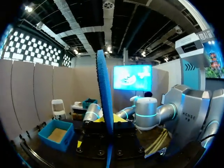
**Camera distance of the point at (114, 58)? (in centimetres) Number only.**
790

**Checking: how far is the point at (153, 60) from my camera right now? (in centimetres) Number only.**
741

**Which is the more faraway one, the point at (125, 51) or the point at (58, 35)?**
point at (125, 51)

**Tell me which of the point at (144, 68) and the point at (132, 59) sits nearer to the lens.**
point at (144, 68)

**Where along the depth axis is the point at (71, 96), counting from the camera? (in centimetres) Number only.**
256

